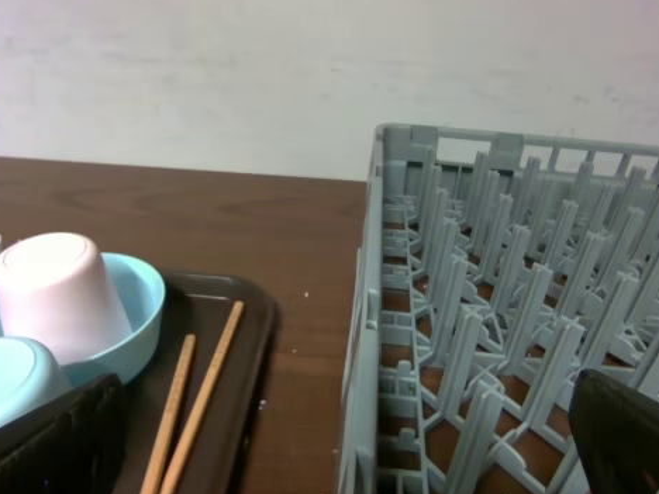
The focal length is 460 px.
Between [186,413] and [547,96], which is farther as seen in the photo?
[547,96]

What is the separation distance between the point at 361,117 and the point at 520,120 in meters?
0.196

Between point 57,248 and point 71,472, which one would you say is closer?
point 71,472

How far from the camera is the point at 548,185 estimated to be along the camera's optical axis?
48.2cm

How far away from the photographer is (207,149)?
0.606 m

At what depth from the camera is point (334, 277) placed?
0.426m

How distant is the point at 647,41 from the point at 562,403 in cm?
44.2

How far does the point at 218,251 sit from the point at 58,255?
18.7cm

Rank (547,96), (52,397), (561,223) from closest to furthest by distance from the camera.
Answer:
(52,397), (561,223), (547,96)

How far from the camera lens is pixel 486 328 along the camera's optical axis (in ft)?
1.157

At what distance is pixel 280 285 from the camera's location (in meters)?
0.411

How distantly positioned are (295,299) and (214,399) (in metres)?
0.121

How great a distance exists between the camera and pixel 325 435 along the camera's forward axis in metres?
0.281

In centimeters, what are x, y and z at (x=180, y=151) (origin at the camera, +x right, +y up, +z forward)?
(-19.7, 12.7, 61.0)

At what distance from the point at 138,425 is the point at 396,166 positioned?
0.371 meters

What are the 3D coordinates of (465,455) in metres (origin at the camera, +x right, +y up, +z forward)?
(0.066, -0.101, 0.221)

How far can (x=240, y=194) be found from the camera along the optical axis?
1.847ft

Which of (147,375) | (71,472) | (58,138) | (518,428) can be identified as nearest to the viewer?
(71,472)

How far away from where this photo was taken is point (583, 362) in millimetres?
318

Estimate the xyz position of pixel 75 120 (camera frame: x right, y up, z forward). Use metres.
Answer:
(-0.331, 0.165, 0.597)

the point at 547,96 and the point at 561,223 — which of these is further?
the point at 547,96

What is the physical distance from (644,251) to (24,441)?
0.517 metres

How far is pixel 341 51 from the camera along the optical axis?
530mm
